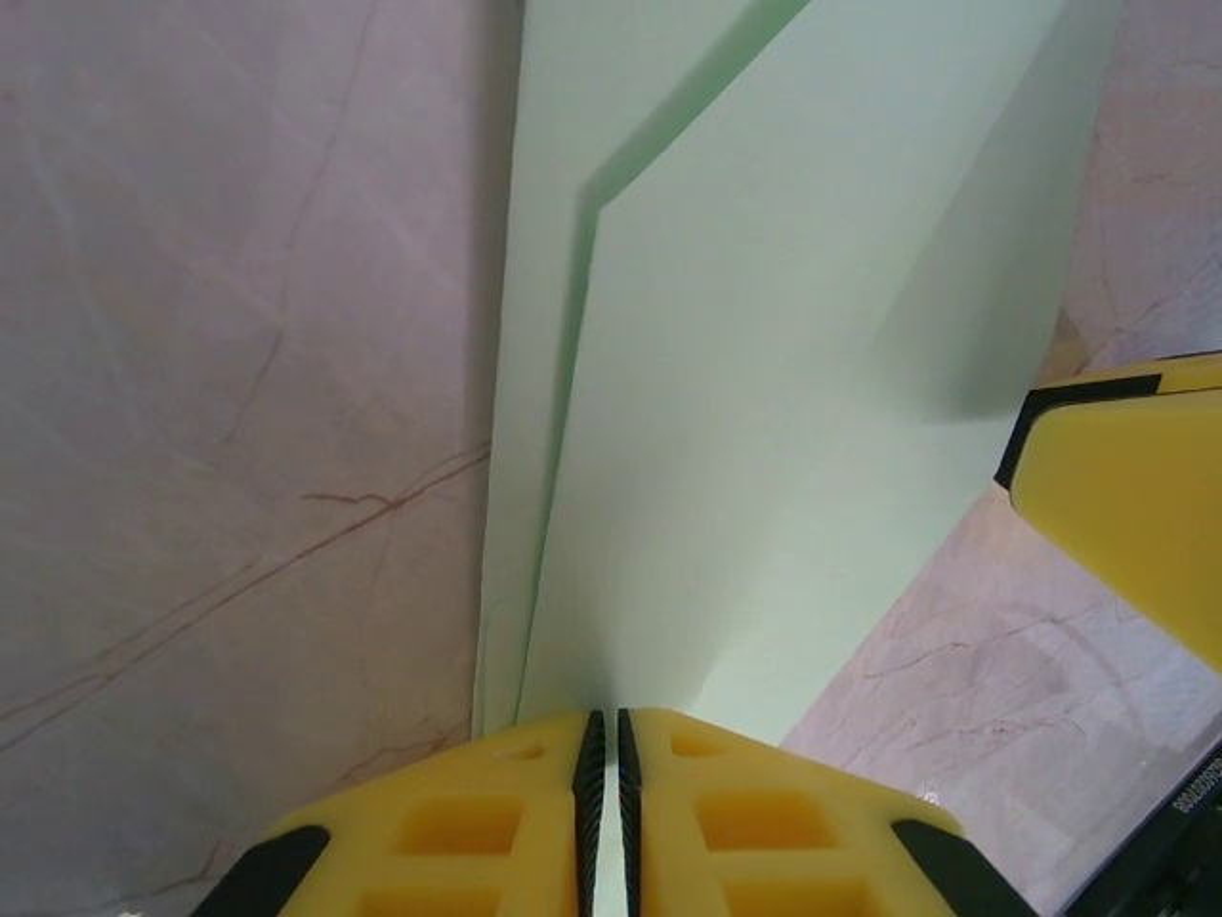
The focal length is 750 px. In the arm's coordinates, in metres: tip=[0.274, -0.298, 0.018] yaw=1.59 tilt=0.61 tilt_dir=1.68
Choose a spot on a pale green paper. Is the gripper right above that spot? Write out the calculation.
Pale green paper: pixel (825, 281)
Where the gripper would land: (597, 735)
Error right in the image ~ 0.031 m
Error up in the image ~ 0.053 m
Image right, in the arm's axes = (cos(yaw), sin(yaw)) = (cos(1.59), sin(1.59)) = (-0.019, 1.000)
Image up, in the arm's axes = (-sin(yaw), cos(yaw)) = (-1.000, -0.019)
Move = error right * image right + error up * image up = 0.031 * (-0.019, 1.000) + 0.053 * (-1.000, -0.019) = (-0.054, 0.030) m
Goal = tip + move = (0.274, -0.298) + (-0.054, 0.030) = (0.220, -0.268) m
Length of the move = sqrt((-0.054)**2 + 0.030**2) = 0.062 m
Lined up (within 0.02 m)? 0.062 >= 0.02, so no
